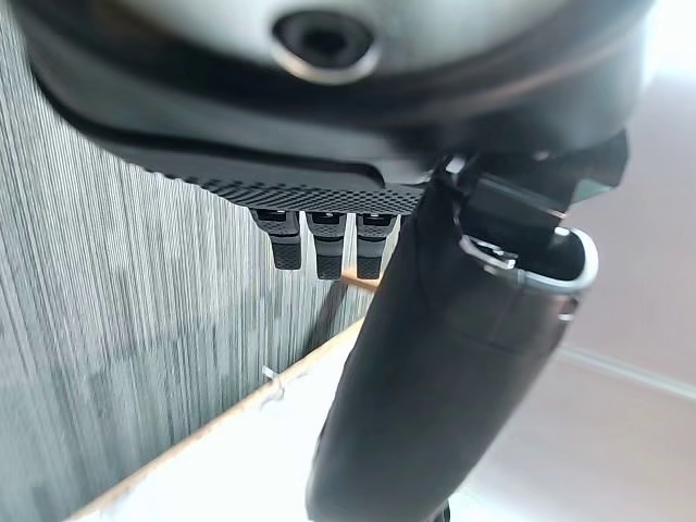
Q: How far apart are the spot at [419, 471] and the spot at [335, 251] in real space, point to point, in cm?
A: ~12.4cm
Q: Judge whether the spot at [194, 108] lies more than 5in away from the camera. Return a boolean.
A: false
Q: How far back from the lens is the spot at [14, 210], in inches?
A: ~16.6in
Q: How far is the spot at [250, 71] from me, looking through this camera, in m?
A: ~0.051m
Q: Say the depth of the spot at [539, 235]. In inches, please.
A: ~2.4in
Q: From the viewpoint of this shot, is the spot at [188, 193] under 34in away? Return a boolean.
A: true
